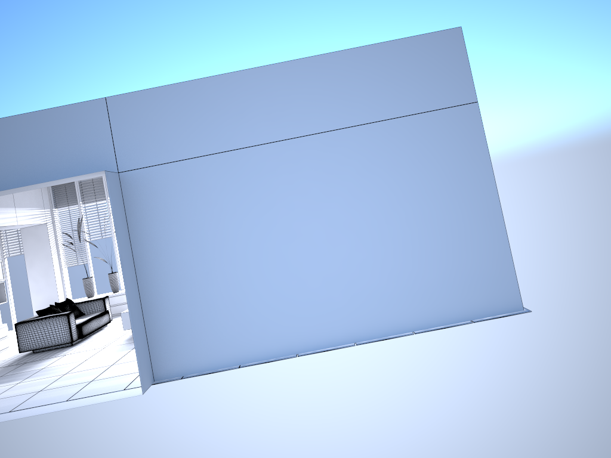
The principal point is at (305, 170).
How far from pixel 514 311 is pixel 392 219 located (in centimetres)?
156

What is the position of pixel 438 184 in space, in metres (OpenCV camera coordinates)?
(1.40, 0.15, 5.53)

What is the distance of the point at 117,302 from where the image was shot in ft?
36.4

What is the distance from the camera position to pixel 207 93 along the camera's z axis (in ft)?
18.5

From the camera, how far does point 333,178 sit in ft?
18.2

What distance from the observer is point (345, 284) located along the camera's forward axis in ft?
18.0

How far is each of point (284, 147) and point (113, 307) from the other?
738 cm

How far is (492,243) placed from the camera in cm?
548

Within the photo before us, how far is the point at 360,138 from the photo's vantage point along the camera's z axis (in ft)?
18.3

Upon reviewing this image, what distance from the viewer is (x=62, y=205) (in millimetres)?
11960

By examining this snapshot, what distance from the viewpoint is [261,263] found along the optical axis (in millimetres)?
5521

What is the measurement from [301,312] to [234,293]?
0.73m

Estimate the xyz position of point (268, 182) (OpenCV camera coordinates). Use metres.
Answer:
(-0.40, 0.12, 5.57)

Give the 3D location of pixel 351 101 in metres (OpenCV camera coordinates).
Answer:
(0.49, -0.74, 5.61)

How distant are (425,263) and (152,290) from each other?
288cm

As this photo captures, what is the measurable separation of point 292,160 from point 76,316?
6.22 m

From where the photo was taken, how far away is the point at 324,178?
556cm

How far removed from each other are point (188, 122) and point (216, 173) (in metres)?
0.63
